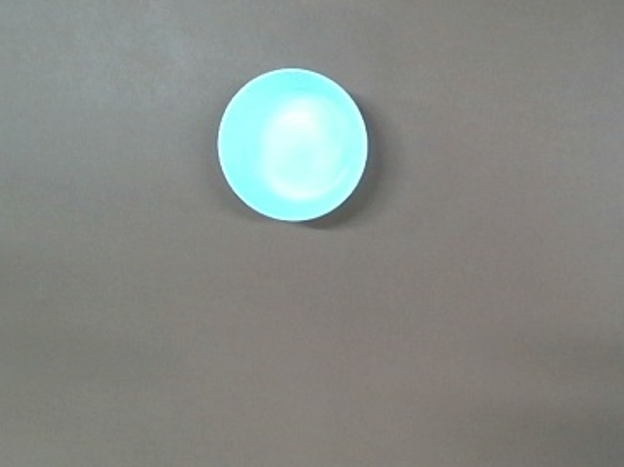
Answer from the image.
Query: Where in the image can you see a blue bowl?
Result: column 294, row 145
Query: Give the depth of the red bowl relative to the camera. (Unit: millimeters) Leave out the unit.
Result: No red bowl visible
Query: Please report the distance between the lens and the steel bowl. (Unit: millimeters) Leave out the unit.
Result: Not in this picture
